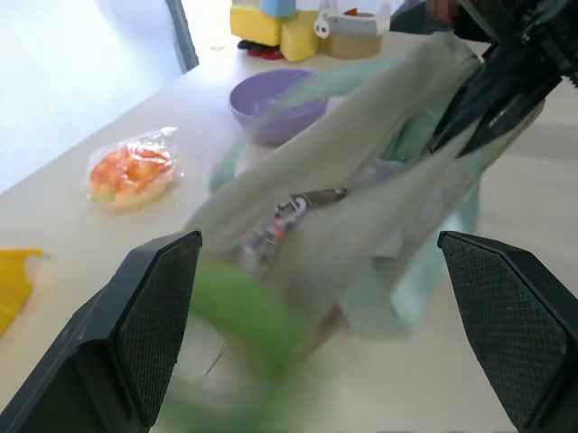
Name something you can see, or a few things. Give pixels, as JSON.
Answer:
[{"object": "short silver chain", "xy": [311, 200]}, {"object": "keychain", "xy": [290, 211]}]

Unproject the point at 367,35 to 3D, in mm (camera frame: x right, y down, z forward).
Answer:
(135, -320, 621)

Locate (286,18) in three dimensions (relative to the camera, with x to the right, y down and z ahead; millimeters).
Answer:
(-6, -373, 662)

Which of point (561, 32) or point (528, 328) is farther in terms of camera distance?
point (561, 32)

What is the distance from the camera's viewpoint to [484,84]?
0.617 feet

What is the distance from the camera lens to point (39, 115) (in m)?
0.75

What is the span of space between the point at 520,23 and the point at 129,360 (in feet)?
0.71

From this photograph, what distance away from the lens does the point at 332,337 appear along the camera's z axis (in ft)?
0.95

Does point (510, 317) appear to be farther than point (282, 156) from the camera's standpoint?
No

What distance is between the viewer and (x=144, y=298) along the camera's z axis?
0.221 ft

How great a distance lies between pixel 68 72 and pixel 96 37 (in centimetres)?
10.5

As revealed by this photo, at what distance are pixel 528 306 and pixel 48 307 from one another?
0.42 metres

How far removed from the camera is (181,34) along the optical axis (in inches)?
37.19

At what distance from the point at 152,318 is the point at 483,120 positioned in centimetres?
18.9

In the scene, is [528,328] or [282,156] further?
[282,156]

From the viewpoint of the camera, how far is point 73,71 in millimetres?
777

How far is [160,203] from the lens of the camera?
442 millimetres

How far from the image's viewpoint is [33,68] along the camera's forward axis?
0.71 metres
